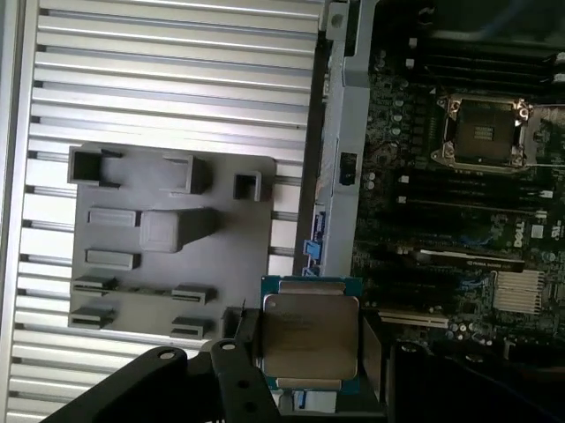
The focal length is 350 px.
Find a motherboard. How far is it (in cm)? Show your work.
Location: (448, 127)
Edge pixels: (458, 53), (458, 341)
Apparent size = 341 − 53 = 288 px
True size ≈ 29.7 cm
Depth = focal length × true size ÷ apparent size = 350 × 29.7 ÷ 288 = 36.1 cm
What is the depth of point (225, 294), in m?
0.385
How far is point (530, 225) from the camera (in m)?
0.359
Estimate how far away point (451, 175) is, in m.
0.356
